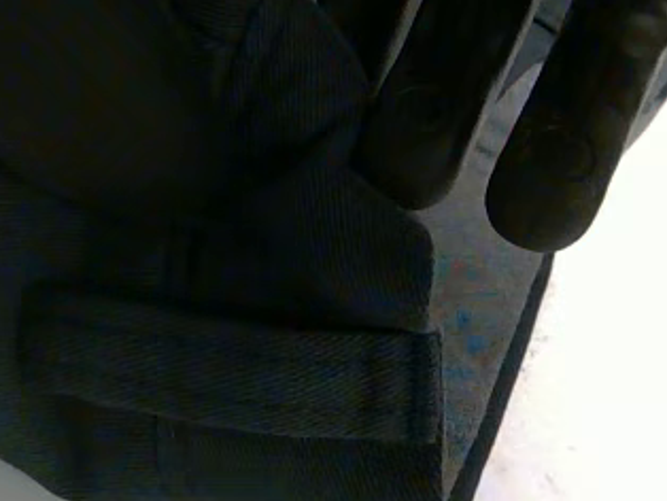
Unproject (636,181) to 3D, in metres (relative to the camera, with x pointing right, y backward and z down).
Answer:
(0.088, -0.250, -0.020)

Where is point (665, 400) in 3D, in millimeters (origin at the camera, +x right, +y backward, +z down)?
(73, -189, 33)

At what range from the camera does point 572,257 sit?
21.1 centimetres

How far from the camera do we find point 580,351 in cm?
18.9

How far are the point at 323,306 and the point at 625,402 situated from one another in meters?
0.106

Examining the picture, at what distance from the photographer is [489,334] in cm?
18.0

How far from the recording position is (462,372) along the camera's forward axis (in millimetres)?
170

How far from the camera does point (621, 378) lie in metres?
0.188

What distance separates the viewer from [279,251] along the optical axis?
0.333ft

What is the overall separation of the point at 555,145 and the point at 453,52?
1.9 cm

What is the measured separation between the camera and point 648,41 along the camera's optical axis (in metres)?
0.117

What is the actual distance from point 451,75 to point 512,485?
3.13 inches

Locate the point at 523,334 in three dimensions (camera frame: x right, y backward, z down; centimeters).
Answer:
(4.1, -18.5, 1.8)

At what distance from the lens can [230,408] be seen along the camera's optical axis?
0.100 meters

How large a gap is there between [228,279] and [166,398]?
1.6cm

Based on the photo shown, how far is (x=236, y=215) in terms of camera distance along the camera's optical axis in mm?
101
